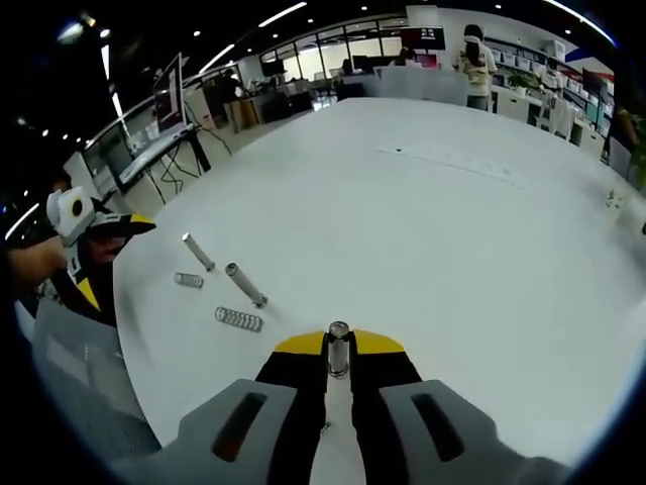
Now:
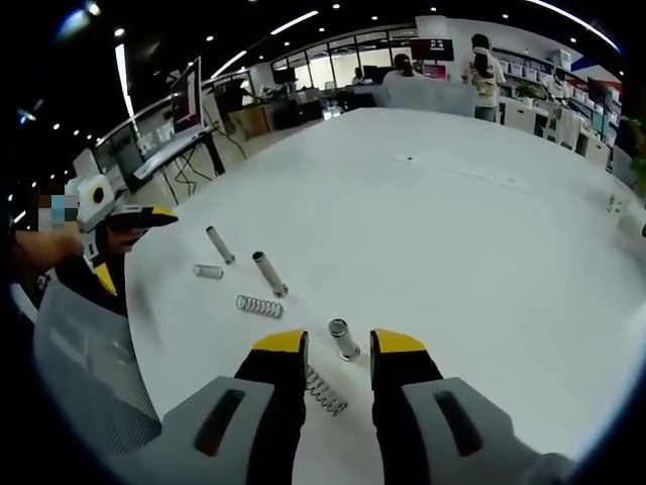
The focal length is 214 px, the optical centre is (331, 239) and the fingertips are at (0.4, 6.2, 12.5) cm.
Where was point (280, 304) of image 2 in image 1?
[258, 317]
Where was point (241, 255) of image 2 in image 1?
[222, 261]
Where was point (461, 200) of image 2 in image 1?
[456, 195]
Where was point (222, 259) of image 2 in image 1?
[202, 266]
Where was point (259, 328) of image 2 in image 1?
[242, 341]
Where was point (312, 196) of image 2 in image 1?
[298, 194]
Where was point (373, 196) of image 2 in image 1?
[363, 193]
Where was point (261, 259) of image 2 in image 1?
[235, 271]
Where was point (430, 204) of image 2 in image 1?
[423, 200]
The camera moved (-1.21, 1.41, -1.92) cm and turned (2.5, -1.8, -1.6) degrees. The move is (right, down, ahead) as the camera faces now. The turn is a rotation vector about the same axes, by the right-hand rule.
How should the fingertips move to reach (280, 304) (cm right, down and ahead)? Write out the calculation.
In image 1: (258, 317)
Lens distortion: too large to triangulate
Depth by eye ~ 20.0 cm
Right of the camera ~ -5.1 cm
Down from the camera ~ 6.5 cm
From the fingertips = (right, down, depth) - fingertips = (-5.1, 6.5, 20.0) - (0.4, 6.2, 12.5) = (-5.5, 0.3, 7.5) cm
Between the fingers? no
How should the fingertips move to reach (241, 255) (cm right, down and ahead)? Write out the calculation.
In image 1: (222, 261)
Lens distortion: too large to triangulate
Depth by eye ~ 27.4 cm
Right of the camera ~ -12.2 cm
Down from the camera ~ 2.2 cm
From the fingertips = (right, down, depth) - fingertips = (-12.2, 2.2, 27.4) - (0.4, 6.2, 12.5) = (-12.6, -4.0, 14.9) cm
Between the fingers? no
